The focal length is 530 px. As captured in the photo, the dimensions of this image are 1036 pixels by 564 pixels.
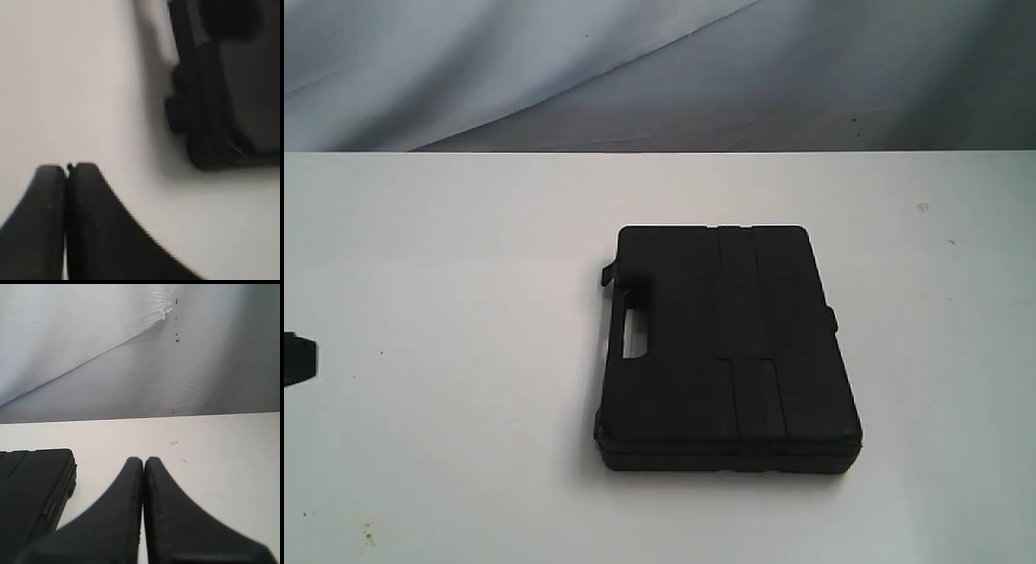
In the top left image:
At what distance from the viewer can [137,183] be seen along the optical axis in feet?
1.171

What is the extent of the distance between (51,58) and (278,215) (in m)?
0.191

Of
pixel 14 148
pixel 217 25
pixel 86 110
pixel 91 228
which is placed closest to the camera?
pixel 91 228

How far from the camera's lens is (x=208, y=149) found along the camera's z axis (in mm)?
352

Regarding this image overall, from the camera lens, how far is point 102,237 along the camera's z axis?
0.283 feet

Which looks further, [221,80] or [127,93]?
[127,93]

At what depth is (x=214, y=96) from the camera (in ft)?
1.125

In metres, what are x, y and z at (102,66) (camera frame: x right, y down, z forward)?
(-0.026, -0.051, 0.370)

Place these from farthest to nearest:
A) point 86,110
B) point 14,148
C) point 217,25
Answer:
point 217,25
point 86,110
point 14,148

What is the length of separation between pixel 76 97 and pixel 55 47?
38 mm

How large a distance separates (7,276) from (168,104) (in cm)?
30.8

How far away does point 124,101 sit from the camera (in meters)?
0.370

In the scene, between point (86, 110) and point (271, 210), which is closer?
point (86, 110)

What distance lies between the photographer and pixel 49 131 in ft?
1.115

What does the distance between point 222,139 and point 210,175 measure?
52mm

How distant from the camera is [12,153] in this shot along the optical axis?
32.6 centimetres

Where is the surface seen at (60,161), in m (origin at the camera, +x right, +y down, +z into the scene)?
(-0.050, 0.014, 0.338)

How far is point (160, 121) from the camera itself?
0.377 m

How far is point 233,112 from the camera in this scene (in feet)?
1.099

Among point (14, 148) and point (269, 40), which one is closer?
point (14, 148)

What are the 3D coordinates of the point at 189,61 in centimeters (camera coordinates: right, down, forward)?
(3.3, -5.2, 36.1)

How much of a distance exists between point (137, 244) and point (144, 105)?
0.293 meters

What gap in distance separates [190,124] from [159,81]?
0.045 m
